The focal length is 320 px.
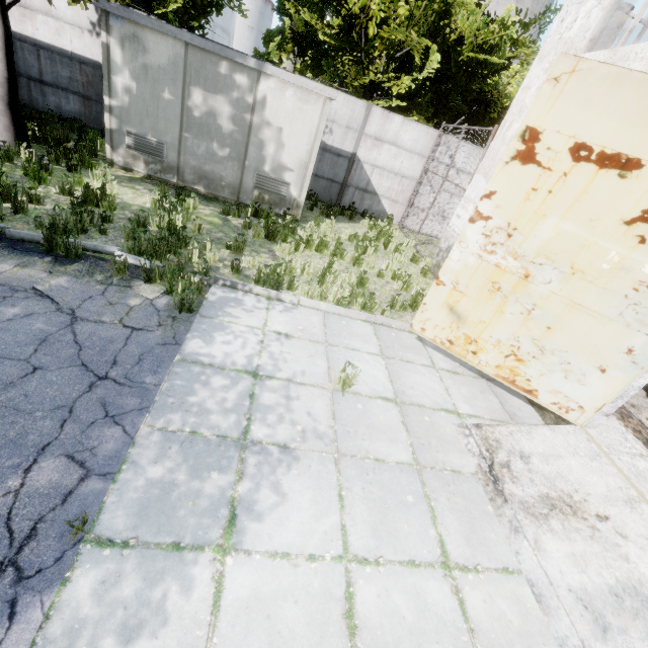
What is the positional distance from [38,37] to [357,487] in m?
15.7

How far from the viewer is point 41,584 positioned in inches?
81.2

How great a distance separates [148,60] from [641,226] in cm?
1019

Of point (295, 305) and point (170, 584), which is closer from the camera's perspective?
point (170, 584)

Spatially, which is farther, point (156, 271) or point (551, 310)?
point (156, 271)

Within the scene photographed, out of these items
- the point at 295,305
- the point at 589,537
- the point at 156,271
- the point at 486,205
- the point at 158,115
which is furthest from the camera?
the point at 158,115

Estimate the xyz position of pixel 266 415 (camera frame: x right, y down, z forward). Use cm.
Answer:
(-65, 104, 369)

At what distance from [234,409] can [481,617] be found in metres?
2.89

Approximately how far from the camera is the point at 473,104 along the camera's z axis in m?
14.1

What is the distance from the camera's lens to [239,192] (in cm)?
947

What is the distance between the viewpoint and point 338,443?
3674 mm

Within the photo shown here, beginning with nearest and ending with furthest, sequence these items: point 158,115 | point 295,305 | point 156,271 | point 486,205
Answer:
point 486,205 → point 156,271 → point 295,305 → point 158,115

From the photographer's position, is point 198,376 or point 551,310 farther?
point 551,310

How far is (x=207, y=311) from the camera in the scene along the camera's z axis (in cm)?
493

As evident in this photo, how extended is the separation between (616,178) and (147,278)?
20.3 ft

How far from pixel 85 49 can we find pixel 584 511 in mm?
16611

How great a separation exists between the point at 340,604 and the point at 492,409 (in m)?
3.78

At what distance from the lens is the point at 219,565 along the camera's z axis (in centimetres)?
243

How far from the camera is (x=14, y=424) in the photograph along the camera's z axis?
2.79m

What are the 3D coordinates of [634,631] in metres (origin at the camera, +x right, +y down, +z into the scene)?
(2.70, 2.67, 2.82)

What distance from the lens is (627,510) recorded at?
3738mm

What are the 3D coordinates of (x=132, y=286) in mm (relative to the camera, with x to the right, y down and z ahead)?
(-2864, -567, 4836)

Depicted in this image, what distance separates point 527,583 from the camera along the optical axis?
3.04 metres
